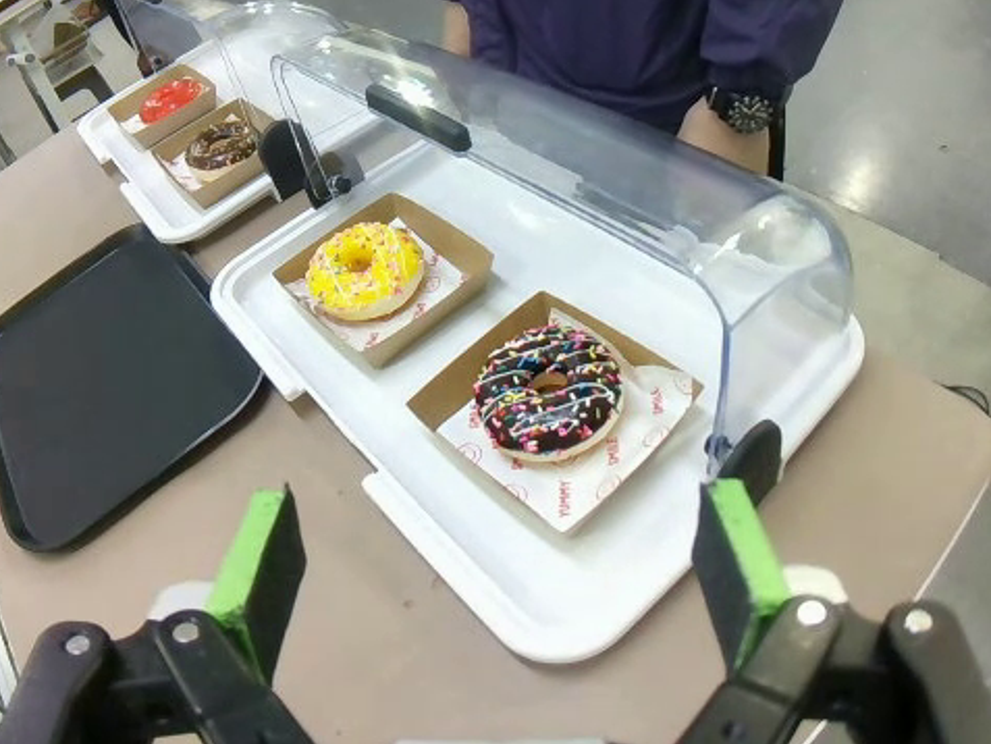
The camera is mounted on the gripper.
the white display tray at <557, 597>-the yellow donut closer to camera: white display tray
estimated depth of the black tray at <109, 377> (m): 0.62
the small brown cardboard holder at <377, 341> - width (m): 0.13
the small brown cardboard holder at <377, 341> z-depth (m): 0.53
